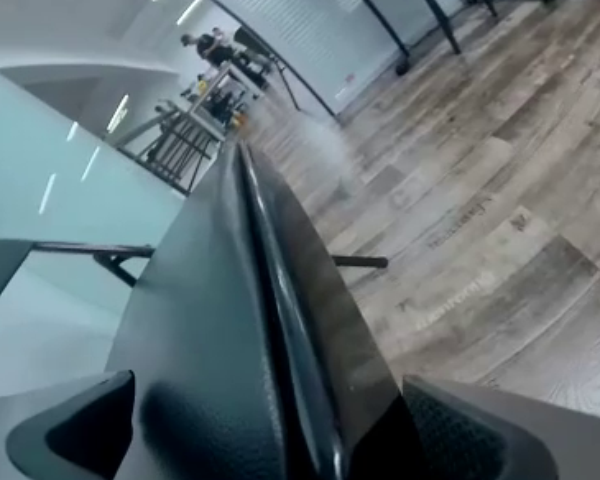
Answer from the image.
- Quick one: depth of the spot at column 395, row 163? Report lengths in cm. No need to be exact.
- 73 cm
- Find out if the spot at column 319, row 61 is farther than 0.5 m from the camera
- yes
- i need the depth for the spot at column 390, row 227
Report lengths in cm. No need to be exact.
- 62 cm
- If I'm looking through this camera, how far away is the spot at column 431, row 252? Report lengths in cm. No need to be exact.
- 50 cm
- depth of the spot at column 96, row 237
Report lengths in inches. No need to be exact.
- 26 in
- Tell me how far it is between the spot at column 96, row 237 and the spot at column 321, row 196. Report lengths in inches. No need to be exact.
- 32 in
